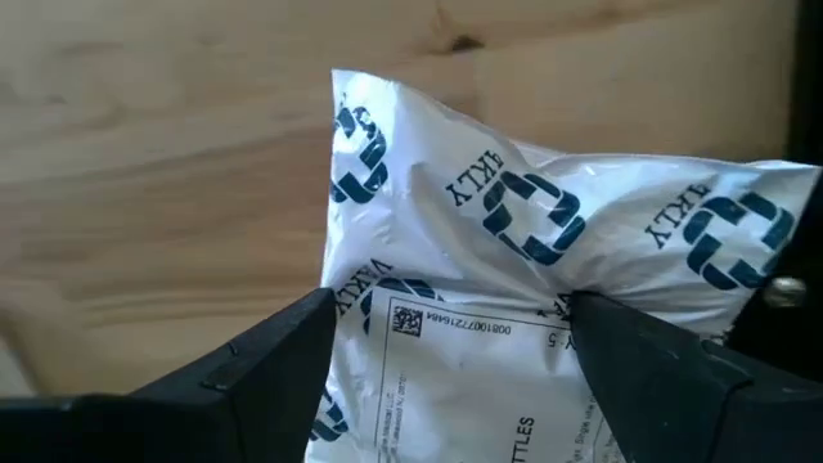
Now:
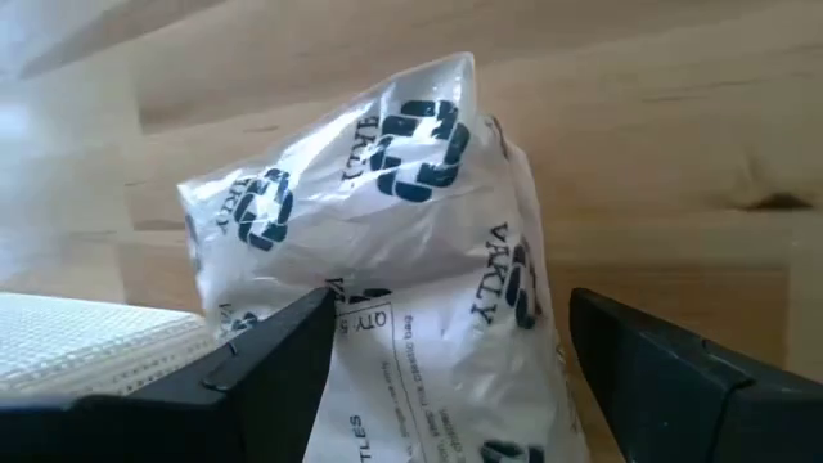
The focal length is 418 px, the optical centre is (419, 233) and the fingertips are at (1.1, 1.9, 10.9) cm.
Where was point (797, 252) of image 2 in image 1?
[481, 84]
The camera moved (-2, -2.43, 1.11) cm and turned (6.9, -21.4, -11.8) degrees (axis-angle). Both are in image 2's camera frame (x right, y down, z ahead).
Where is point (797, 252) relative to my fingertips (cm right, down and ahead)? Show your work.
Match in image 1: (481, 84)
Lens distortion: small
Corrected for the turn = (481, 84) rotated by (-6.9, 21.4, 11.8) degrees = (681, 156)
Parallax in x = 681 - 797 = -116 px
Pixels from centre = 681 - 419 = 262 px
Depth = (focal length * move right - pixels from centre * move ahead) / parallax = (418 * (-2) - 262 * 1.11) / (-116) = (-836 - 290.82) / (-116) = -1126.82 / (-116) = 9.7 cm
Right of the camera = (x - centre x) * depth / focal length = (797 - 419) * 9.7 / 418 = 8.8 cm
Down from the camera = (y - centre y) * depth / focal length = (252 - 233) * 9.7 / 418 = 0.4 cm
From the fingertips = (right, down, depth) - fingertips = (8.8, 0.4, 9.7) - (1.1, 1.9, 10.9) = (7.7, -1.5, -1.2) cm
If I closed now, would that point be between the fingertips? no
